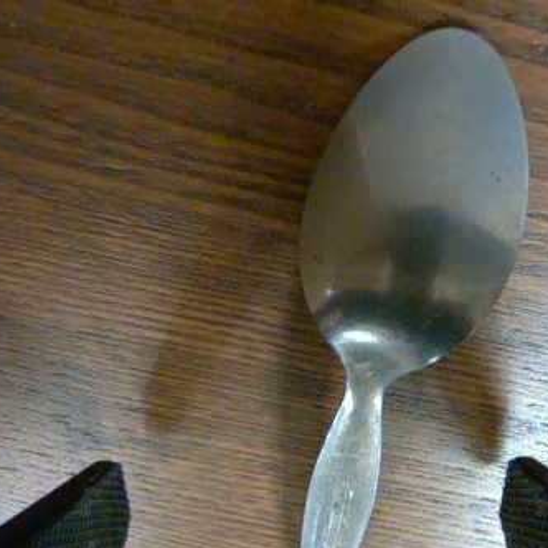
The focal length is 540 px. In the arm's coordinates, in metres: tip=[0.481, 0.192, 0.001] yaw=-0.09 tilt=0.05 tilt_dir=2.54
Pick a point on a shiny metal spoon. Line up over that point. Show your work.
Shiny metal spoon: at (413, 217)
Going straight down, the gripper lands at: (314, 480)
Error right in the picture ≈ 0.014 m
Error up in the picture ≈ 0.050 m
Picture right, in the arm's axes = (cos(yaw), sin(yaw)) = (cos(-0.09), sin(-0.09)) = (0.996, -0.090)
Picture up, in the arm's axes = (-sin(yaw), cos(yaw)) = (0.090, 0.996)
Move = error right · picture right + error up · picture up = 0.014 · (0.996, -0.090) + 0.050 · (0.090, 0.996) = (0.018, 0.049) m
Goal = tip + move = (0.481, 0.192) + (0.018, 0.049) = (0.499, 0.241) m
Distance to move = √(0.018² + 0.049²) = 0.052 m
Lined up to begin with (within 0.02 m)? 0.052 ≥ 0.02, so no
